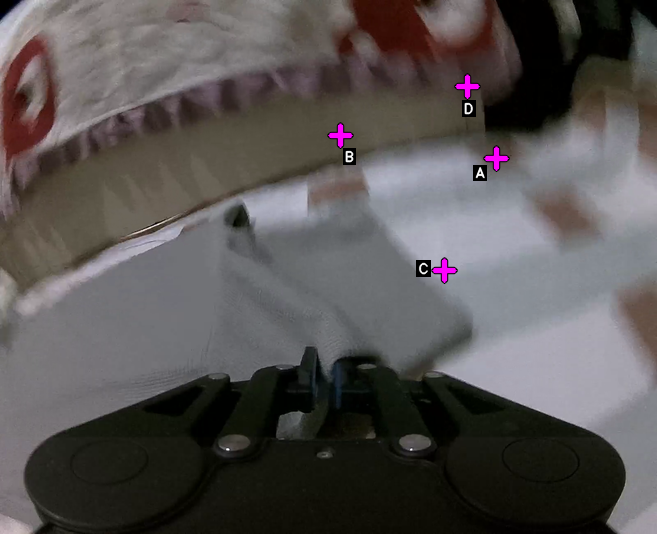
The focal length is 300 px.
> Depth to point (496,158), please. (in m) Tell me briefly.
Roughly 0.335 metres.
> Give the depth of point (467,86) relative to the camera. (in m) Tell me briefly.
Close to 0.259 metres.
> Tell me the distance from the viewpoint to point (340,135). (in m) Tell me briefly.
About 0.346 metres.
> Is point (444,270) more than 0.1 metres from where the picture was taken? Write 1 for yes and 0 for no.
1
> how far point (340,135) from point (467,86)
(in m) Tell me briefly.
0.169 metres or so.
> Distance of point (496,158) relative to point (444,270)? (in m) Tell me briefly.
Straight line: 0.247 metres.
